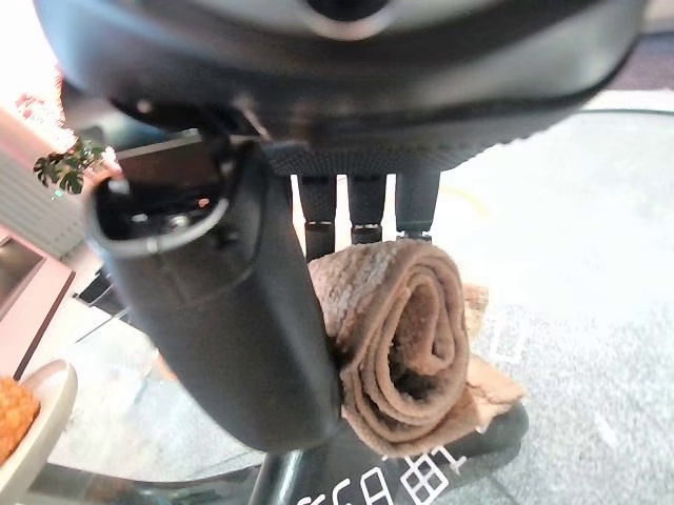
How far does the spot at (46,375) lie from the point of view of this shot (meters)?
0.381 m
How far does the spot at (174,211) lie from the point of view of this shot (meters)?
0.061 m
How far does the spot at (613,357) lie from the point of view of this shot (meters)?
0.432 m
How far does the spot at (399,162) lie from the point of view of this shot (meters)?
0.075 m
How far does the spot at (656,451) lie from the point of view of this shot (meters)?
0.362 m
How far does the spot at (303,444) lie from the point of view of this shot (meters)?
0.087 m
